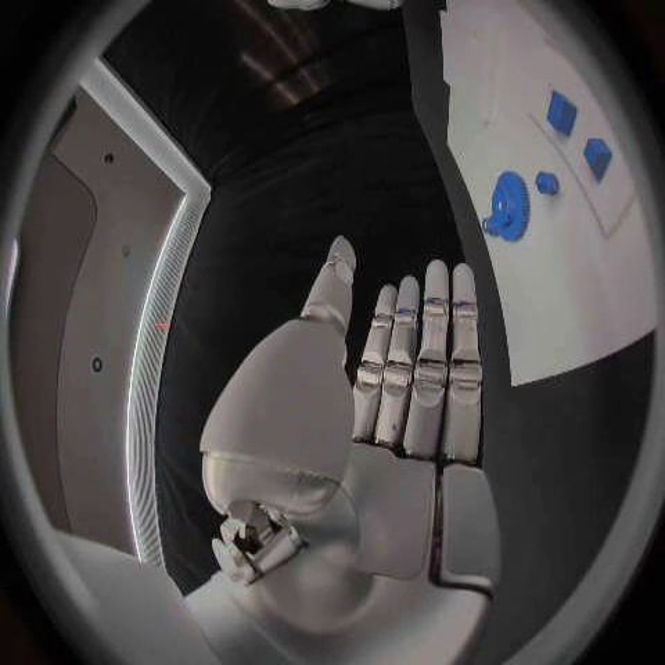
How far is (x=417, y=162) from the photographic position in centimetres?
65.7

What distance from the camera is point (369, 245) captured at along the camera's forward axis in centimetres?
63.6

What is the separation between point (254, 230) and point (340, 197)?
491mm

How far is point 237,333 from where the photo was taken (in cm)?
76.8

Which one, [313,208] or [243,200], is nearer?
[313,208]

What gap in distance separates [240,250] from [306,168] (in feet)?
1.733

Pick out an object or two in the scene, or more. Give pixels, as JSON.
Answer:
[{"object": "gear", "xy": [507, 207]}, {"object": "board", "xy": [554, 297]}]

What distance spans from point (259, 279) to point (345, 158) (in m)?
0.667

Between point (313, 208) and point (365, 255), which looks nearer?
point (365, 255)

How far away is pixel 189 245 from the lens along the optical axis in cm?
119.4

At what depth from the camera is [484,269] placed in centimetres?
22.1

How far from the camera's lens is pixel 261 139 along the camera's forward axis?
1.068 m

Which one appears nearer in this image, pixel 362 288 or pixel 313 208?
pixel 362 288

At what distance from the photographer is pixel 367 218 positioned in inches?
26.28

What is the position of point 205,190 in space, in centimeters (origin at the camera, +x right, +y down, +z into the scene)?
(-117.1, -104.5, 129.1)

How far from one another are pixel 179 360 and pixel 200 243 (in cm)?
74.0

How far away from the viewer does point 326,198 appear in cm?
77.5

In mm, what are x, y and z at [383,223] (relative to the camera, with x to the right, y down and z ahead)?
(186, -326, 637)
